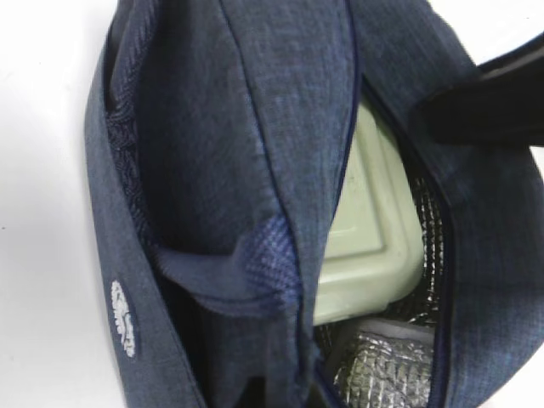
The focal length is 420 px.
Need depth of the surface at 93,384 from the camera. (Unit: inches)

Close to 9.8 in.

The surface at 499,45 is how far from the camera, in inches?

Looks like 18.4 in.

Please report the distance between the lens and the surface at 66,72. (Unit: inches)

Somewhere near 12.3 in.

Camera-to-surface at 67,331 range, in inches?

It's roughly 10.0 in from the lens.

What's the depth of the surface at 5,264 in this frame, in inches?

Around 10.1 in.

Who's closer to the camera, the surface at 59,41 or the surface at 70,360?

Closer: the surface at 70,360

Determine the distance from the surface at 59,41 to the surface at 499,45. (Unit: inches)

~17.4 in

